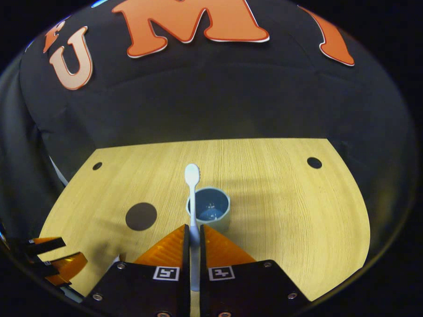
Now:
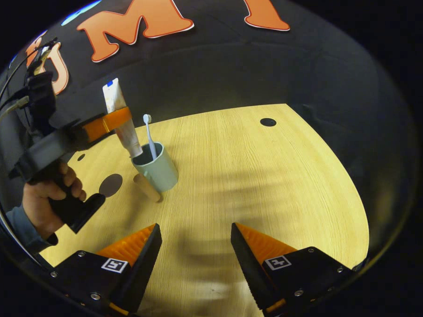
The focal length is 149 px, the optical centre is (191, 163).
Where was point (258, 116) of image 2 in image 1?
[304, 153]
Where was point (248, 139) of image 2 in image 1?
[298, 181]
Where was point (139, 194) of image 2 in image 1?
hidden
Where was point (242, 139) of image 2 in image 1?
[293, 181]
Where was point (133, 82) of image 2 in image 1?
[178, 92]
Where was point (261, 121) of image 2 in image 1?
[308, 161]
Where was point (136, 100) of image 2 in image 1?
[178, 114]
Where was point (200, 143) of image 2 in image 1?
[250, 180]
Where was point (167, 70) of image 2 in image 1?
[223, 86]
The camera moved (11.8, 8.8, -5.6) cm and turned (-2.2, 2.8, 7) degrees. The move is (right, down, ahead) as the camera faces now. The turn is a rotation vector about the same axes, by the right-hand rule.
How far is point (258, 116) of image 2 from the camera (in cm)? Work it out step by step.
Same point in image 1: (304, 153)
Lens distortion: too large to triangulate
Depth ≈ 46.2 cm
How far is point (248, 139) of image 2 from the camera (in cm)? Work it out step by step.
Same point in image 1: (298, 181)
Lens distortion: too large to triangulate
Depth ≈ 40.5 cm
